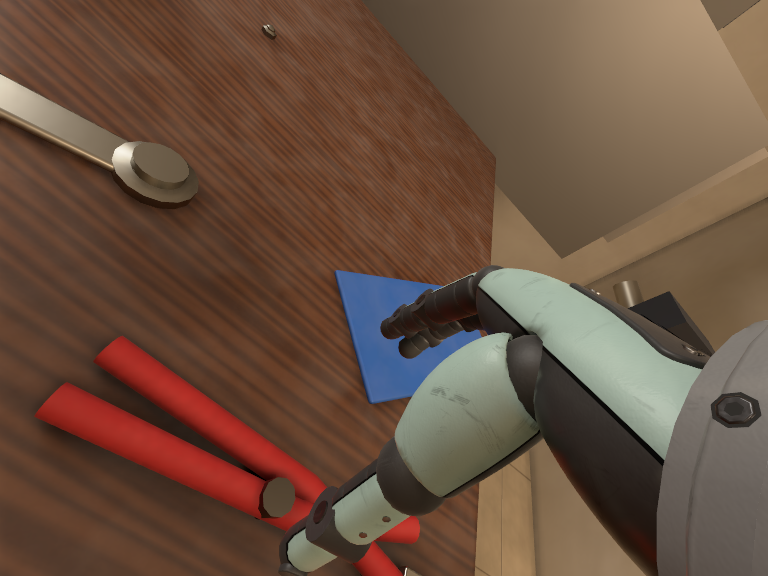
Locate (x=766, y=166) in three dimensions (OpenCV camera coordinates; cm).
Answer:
(183.1, -58.2, 172.6)

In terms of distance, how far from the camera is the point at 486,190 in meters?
0.828

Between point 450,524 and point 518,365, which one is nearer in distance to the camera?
point 518,365

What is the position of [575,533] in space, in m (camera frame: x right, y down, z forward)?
(0.768, 0.984, 1.446)

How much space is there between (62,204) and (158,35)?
0.769 feet

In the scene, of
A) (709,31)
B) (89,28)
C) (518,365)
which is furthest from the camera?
(709,31)

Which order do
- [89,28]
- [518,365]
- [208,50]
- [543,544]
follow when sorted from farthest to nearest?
[543,544]
[208,50]
[89,28]
[518,365]

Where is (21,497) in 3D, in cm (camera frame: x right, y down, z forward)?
(-15.5, 9.0, 15.4)

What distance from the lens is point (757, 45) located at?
1487 mm

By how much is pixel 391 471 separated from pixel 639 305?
3.421ft

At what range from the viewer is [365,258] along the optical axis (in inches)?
15.65

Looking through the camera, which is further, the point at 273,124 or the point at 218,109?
the point at 273,124

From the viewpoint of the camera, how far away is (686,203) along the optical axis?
1910 mm

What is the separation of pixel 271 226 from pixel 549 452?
1.904m

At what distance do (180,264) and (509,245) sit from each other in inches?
90.01

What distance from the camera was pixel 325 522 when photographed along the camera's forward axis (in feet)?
0.308

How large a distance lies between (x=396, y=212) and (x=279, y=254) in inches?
8.71

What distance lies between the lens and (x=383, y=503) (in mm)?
86

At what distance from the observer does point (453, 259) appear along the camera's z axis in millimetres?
542

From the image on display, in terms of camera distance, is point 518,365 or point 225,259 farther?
point 225,259

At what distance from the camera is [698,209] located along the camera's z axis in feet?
6.277

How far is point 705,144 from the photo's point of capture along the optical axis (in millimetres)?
972

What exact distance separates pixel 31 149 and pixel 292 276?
183mm
